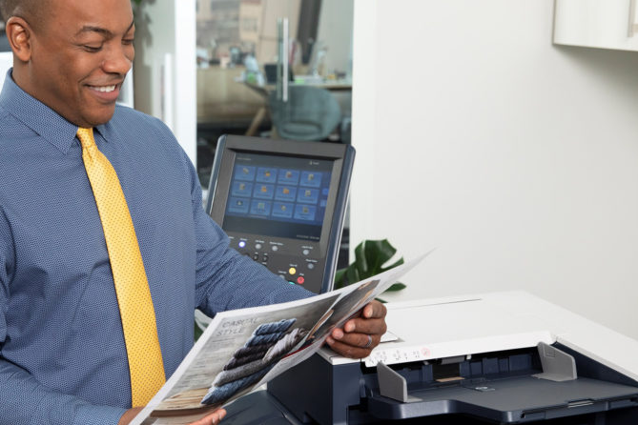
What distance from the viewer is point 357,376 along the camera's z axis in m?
1.49

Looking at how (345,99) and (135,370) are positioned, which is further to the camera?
(345,99)

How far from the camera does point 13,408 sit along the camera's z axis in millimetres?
1198

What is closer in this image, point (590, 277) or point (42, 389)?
point (42, 389)

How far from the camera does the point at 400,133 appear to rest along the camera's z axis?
271 centimetres

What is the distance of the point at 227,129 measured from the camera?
3225 mm

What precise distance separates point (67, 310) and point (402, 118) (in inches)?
62.4

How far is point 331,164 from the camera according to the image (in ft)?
6.24

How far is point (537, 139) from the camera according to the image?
2.87m

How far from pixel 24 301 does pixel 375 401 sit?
0.54 meters

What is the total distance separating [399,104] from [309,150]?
829 millimetres

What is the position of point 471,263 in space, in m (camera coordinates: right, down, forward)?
(0.46, 0.16, 2.87)

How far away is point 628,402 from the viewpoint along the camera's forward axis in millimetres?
1433

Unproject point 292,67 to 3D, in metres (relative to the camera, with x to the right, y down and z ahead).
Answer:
(-0.09, -0.49, 3.17)

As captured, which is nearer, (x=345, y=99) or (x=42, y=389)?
(x=42, y=389)

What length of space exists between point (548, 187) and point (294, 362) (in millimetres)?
1756

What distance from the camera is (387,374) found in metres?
1.43

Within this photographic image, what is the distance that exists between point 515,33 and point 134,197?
169 cm

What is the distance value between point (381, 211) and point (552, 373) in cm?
121

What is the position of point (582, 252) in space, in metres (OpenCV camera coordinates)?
(0.83, 0.13, 2.99)

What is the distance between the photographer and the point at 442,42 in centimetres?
271
